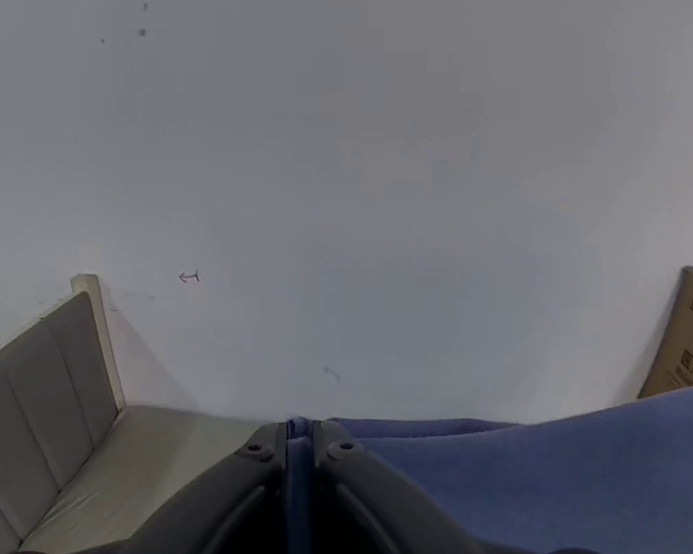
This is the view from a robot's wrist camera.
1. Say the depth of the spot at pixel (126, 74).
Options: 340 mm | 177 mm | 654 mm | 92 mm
654 mm
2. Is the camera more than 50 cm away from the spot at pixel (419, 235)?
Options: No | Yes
Yes
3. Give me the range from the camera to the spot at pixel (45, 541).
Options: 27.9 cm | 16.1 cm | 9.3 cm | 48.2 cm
48.2 cm
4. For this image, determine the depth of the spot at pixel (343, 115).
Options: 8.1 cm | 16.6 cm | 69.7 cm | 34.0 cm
69.7 cm
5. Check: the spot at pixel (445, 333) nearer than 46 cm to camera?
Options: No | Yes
No
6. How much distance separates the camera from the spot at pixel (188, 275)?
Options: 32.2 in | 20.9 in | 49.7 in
32.2 in
